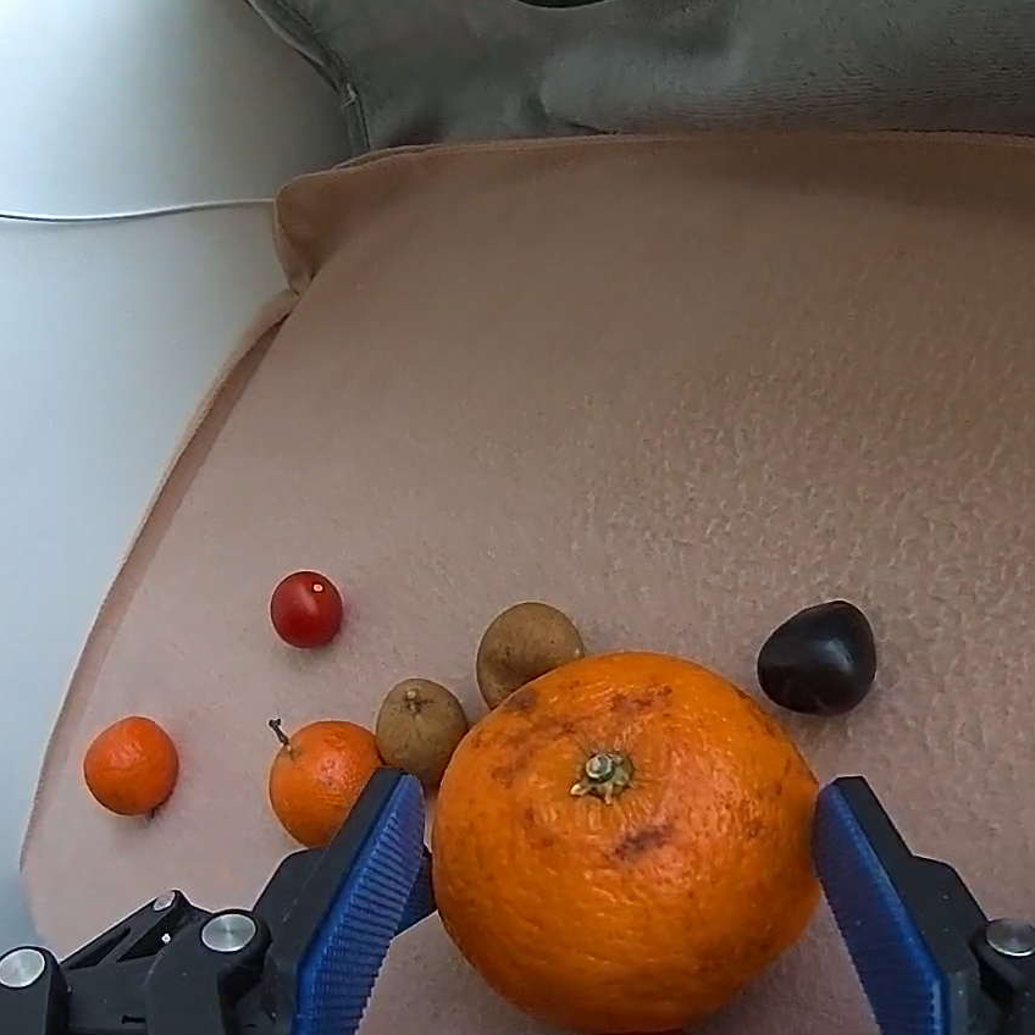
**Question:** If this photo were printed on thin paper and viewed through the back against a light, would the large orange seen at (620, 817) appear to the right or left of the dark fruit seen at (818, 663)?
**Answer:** right

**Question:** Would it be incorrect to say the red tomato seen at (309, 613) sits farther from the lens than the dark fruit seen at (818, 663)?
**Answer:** no

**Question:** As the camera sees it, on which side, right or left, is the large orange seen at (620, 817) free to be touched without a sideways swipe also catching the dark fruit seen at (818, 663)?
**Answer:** left

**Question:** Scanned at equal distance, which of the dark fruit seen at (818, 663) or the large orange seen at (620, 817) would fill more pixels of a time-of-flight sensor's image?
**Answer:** the large orange

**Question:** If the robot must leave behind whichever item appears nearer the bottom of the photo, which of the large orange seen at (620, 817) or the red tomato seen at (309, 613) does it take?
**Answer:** the red tomato

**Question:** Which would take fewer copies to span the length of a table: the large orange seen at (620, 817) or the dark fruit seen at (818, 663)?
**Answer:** the large orange

